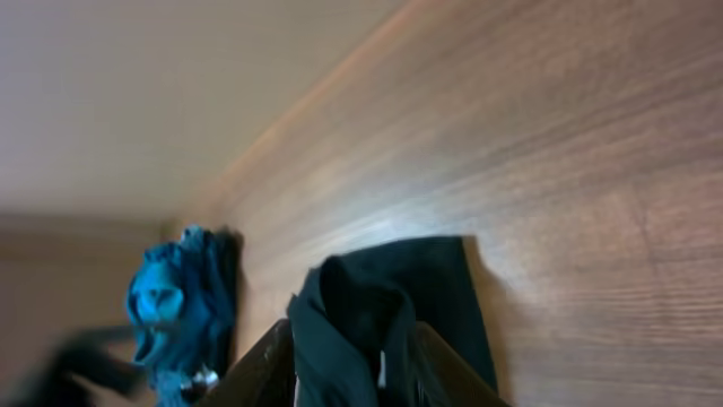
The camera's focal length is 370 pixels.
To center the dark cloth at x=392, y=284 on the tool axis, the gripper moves 1.3 in right and 5.9 in down.
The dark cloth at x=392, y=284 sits 14.1 in from the camera.
